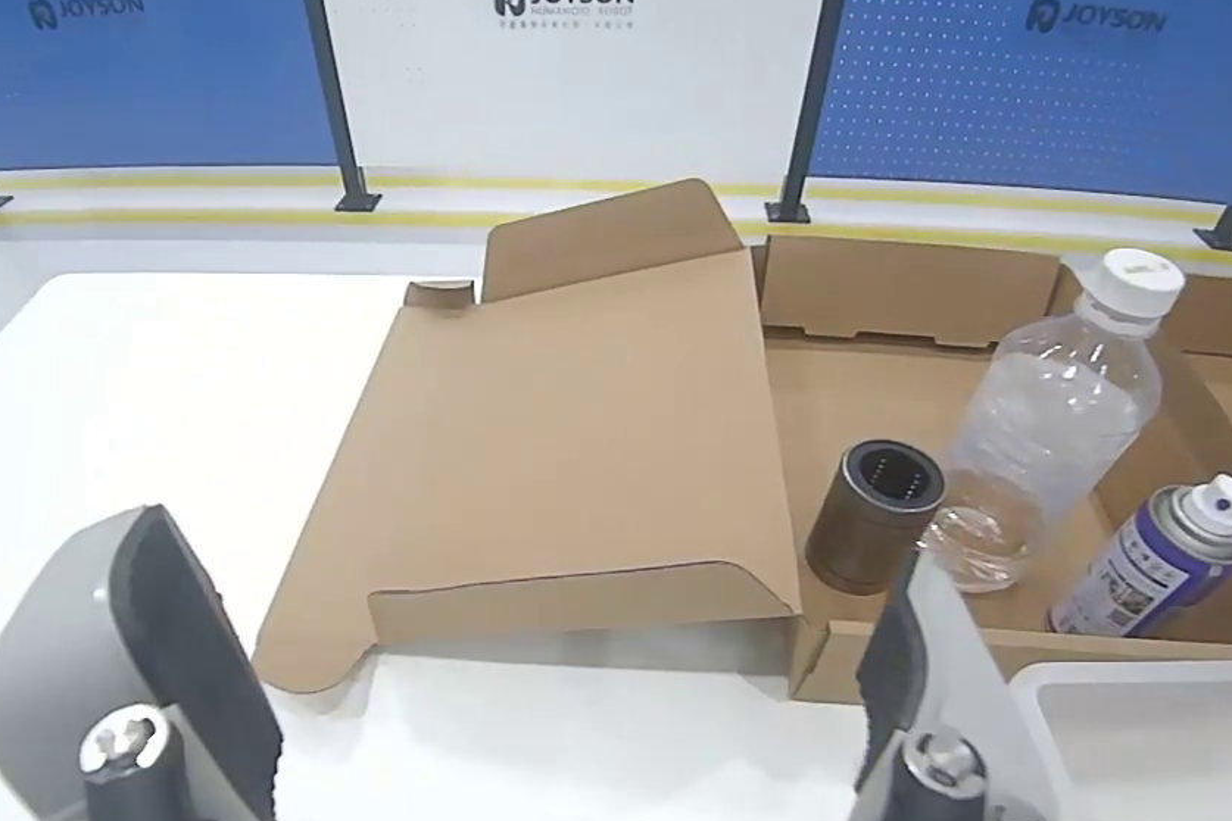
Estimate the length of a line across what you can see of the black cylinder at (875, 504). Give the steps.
Actual span ≈ 8.2 cm
Edges: (825, 581), (914, 447)
Apparent span = √((914 - 825)² + (581 - 447)²) = 161 px
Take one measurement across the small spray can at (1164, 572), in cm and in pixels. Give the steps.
Actual span ≈ 4.3 cm
Edges: (1120, 528), (1195, 603)
Apparent span = √((1195 - 1120)² + (603 - 528)²) = 106 px
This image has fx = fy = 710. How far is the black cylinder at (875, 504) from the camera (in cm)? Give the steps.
Distance = focal length × actual span / apparent span = 710 × 8.2 / 161 = 36.2 cm
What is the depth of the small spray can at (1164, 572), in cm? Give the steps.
Distance = focal length × actual span / apparent span = 710 × 4.3 / 106 = 28.8 cm
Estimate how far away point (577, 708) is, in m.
0.344
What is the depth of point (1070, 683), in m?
0.246
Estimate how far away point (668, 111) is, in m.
2.198
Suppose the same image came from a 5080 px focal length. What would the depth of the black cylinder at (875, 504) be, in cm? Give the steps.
Distance = focal length × actual span / apparent span = 5080 × 8.2 / 161 = 258.7 cm
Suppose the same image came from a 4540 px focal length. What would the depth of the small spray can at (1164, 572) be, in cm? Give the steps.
Distance = focal length × actual span / apparent span = 4540 × 4.3 / 106 = 184.2 cm
